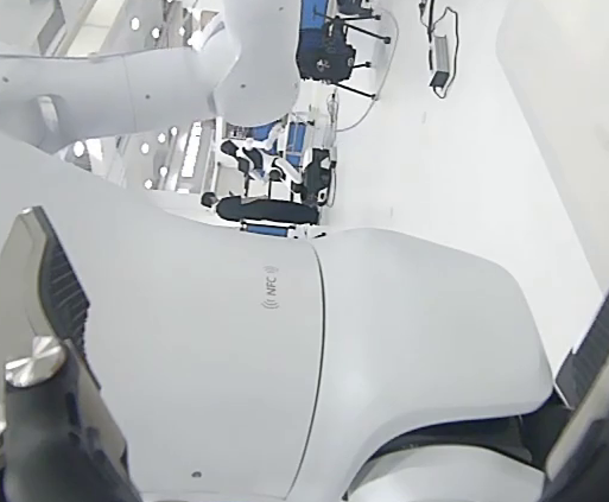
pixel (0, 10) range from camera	4714 millimeters
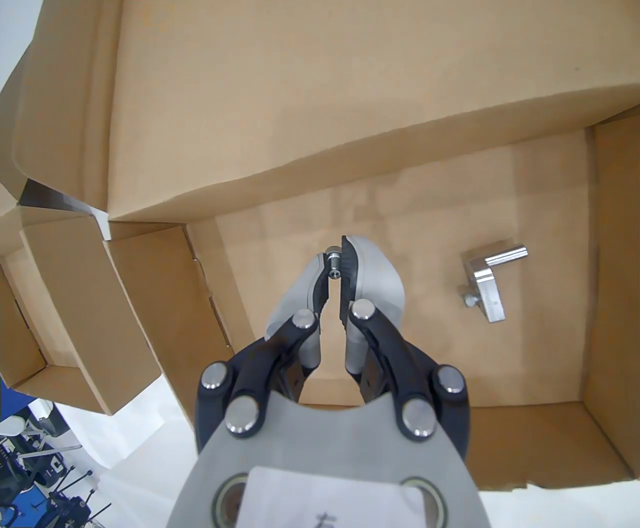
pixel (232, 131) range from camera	122 millimeters
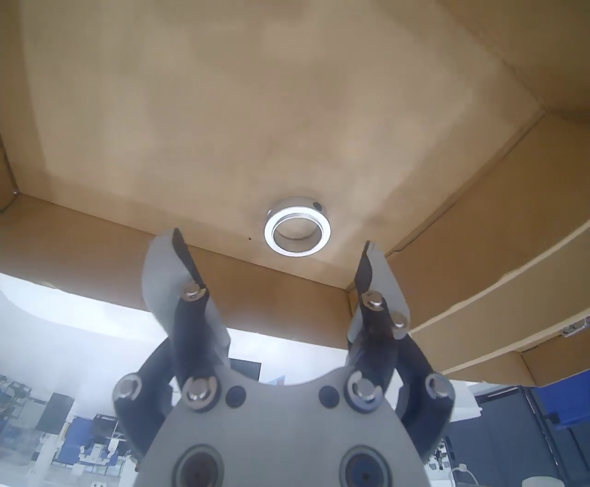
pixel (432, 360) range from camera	250 millimeters
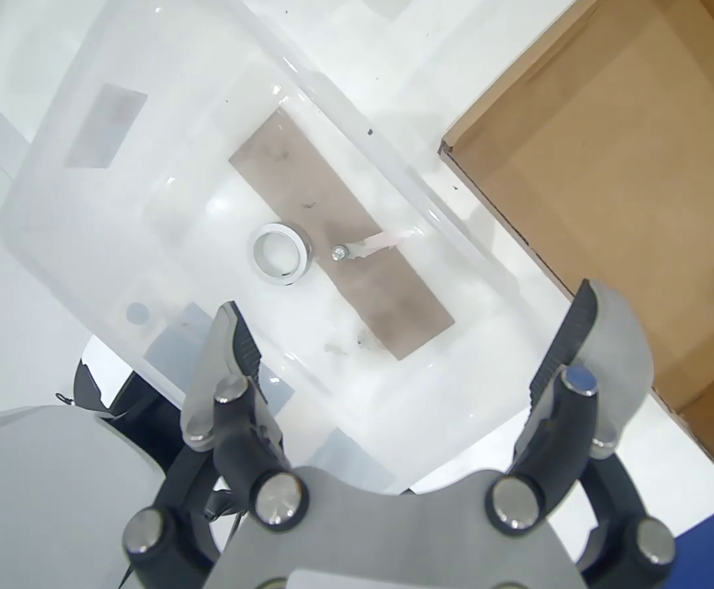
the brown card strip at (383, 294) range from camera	268 millimeters
